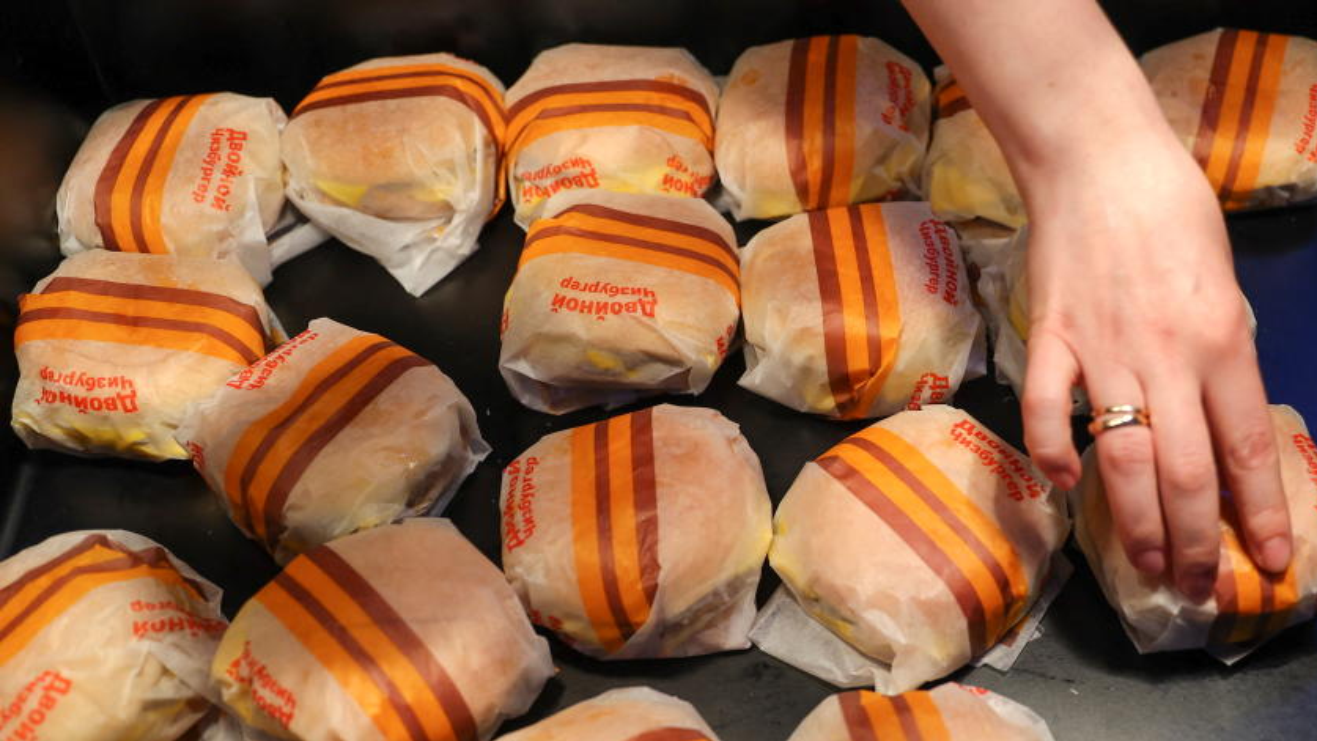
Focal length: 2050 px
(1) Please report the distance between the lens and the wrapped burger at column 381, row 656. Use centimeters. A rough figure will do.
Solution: 70
